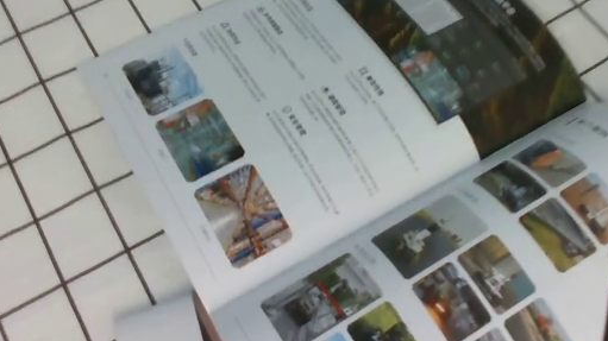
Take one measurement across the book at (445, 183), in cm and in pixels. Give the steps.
True span ≈ 29.8 cm
Endpoints: (204, 305), (602, 105)
Span in pixels = √((602 - 204)² + (305 - 105)²) = 445 px
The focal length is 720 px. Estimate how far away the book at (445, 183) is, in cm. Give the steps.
Distance from the camera = focal length · true span / span in pixels = 720 · 29.8 / 445 = 48.2 cm
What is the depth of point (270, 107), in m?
0.490
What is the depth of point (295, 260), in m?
0.437
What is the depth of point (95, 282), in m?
0.433
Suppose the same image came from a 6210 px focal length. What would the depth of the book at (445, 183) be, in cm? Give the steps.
Distance from the camera = focal length · true span / span in pixels = 6210 · 29.8 / 445 = 415.9 cm
